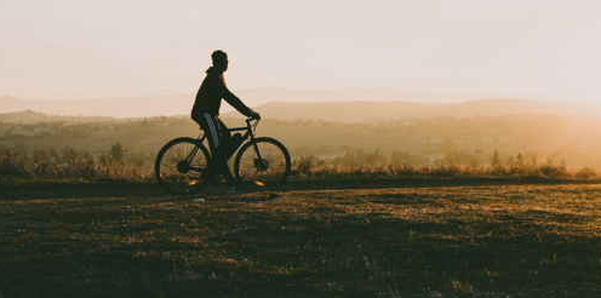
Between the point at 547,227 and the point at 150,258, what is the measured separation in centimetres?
451

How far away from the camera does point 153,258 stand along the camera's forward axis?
5146 millimetres

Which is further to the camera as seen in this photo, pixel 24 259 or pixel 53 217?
pixel 53 217

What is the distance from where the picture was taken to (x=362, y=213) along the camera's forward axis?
734cm

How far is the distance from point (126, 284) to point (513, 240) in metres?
3.96

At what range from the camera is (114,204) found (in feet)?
28.4

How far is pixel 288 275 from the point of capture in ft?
15.5

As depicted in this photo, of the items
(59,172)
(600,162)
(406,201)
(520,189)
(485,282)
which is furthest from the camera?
(600,162)

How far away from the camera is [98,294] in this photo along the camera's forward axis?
4.21 meters

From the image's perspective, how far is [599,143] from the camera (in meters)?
74.0

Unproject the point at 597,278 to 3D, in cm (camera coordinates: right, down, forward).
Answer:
(252, 109, 464)

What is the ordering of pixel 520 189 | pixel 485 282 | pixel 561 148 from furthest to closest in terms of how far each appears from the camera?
pixel 561 148
pixel 520 189
pixel 485 282

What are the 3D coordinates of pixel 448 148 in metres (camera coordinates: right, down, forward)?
(20.25, -0.07, 74.39)

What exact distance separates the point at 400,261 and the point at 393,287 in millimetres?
754

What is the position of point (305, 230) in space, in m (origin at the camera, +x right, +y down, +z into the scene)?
(0.06, 0.96, 6.33)

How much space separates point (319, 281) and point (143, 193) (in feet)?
26.3

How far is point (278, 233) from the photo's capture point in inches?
245

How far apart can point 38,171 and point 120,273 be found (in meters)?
12.9

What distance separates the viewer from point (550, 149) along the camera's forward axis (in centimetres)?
7314

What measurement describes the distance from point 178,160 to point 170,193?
69cm

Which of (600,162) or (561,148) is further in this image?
(561,148)

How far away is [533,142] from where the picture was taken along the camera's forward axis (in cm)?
7882

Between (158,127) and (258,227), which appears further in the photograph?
(158,127)
